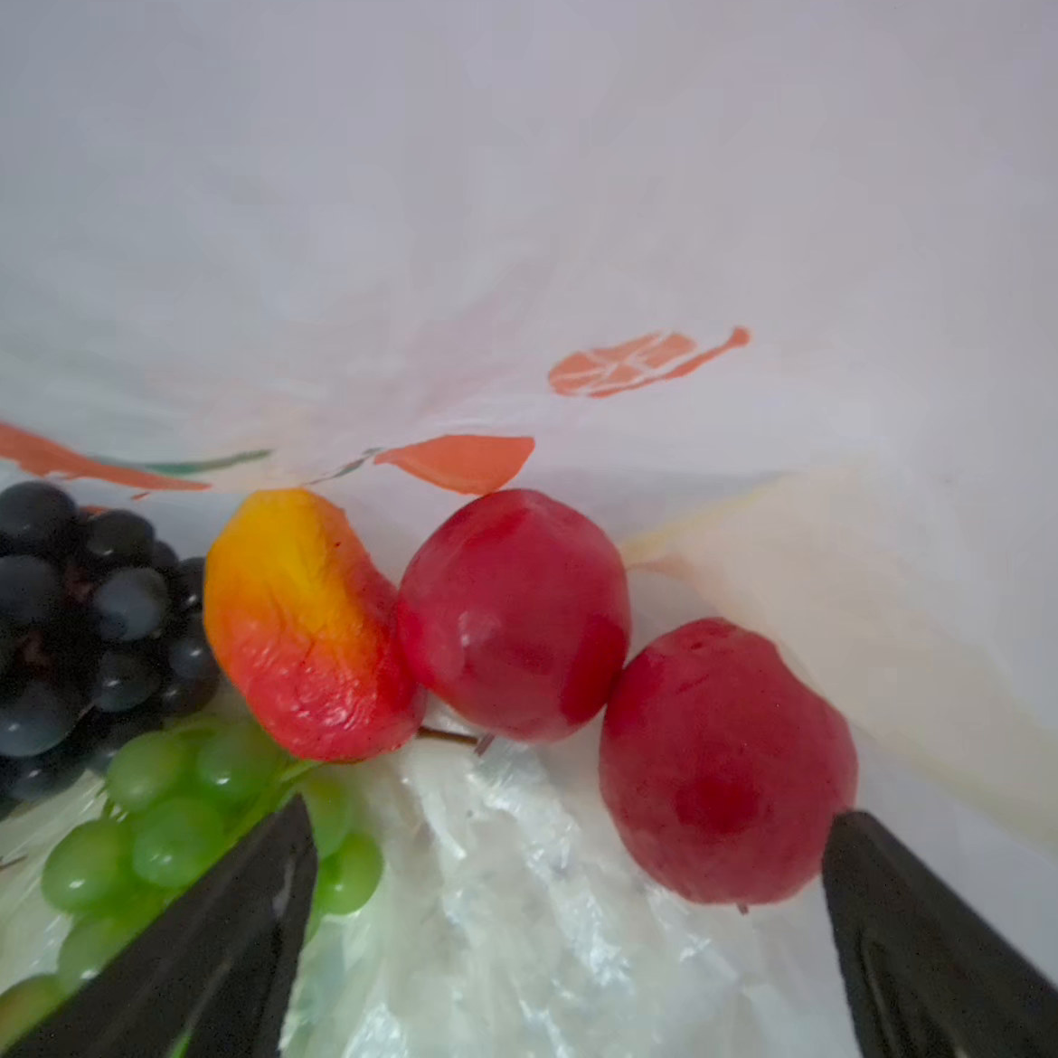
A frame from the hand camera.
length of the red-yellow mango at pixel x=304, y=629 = 0.075 metres.
